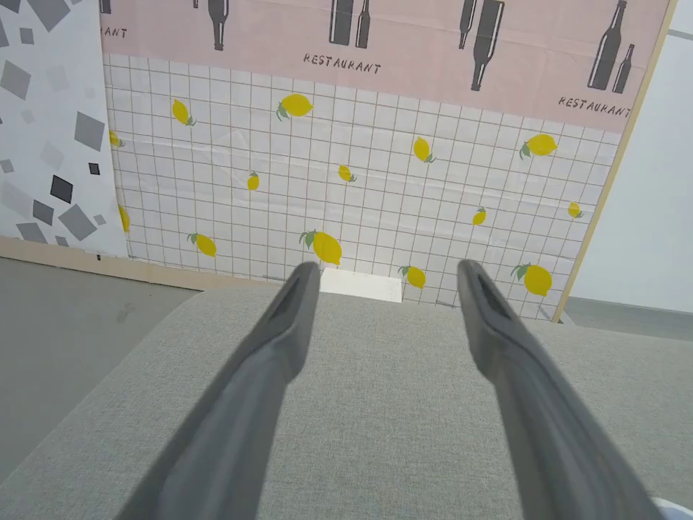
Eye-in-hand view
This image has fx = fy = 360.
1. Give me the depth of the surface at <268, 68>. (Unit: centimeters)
76.2 centimeters
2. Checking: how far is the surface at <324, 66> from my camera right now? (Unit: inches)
29.4 inches
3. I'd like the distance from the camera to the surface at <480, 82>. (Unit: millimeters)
722 millimeters
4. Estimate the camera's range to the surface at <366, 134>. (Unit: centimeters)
79.4 centimeters
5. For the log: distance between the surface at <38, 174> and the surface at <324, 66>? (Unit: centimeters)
78.7 centimeters
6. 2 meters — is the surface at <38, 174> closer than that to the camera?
yes
